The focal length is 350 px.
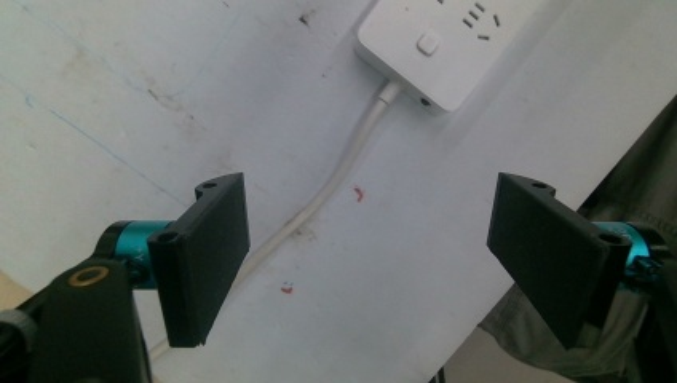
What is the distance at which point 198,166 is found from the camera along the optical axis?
26.6 cm

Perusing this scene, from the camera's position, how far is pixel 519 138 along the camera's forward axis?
0.265m

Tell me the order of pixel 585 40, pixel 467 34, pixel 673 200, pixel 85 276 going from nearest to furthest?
pixel 85 276 → pixel 467 34 → pixel 585 40 → pixel 673 200

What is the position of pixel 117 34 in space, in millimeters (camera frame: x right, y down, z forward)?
(-164, -116, 254)

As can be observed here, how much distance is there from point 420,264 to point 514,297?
157 mm

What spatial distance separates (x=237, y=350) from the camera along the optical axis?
283mm

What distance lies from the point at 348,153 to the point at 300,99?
5.4 cm

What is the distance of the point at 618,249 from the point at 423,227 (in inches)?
8.13

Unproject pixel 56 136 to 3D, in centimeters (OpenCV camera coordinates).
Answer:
(-21.5, -4.2, 26.1)

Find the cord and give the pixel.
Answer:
[344, 163]

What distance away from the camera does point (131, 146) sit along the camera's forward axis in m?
0.263

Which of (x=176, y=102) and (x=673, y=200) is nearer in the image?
(x=176, y=102)

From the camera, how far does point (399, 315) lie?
0.281 meters

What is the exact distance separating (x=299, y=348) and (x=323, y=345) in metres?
0.020

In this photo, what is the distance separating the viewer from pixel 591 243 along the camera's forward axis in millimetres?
70

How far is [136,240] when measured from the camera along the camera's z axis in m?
0.079

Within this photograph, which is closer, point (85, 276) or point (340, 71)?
point (85, 276)

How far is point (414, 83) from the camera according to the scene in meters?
0.232
